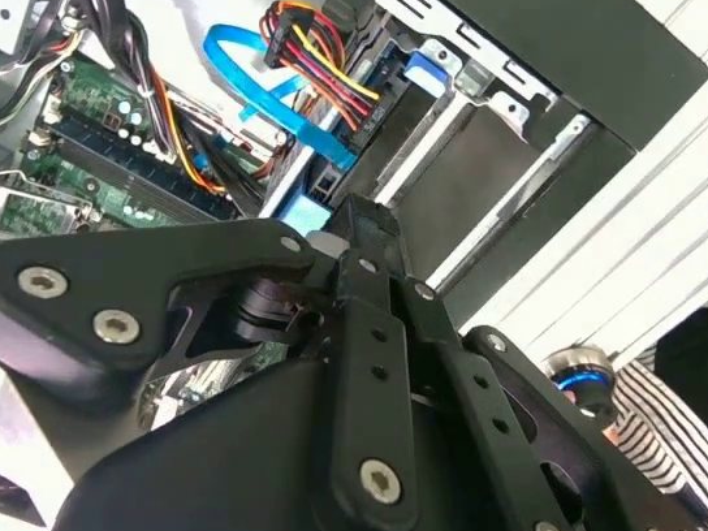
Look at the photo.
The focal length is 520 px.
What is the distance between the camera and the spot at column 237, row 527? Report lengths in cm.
Its depth is about 6.0 cm.
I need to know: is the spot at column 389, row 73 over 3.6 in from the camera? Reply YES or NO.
YES
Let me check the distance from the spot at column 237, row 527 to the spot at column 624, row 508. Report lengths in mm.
My estimate is 68 mm.
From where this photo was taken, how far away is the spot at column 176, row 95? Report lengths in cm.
Close to 35.0 cm.
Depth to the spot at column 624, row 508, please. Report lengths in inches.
I'd estimate 3.6 in.
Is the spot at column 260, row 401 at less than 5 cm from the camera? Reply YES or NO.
NO
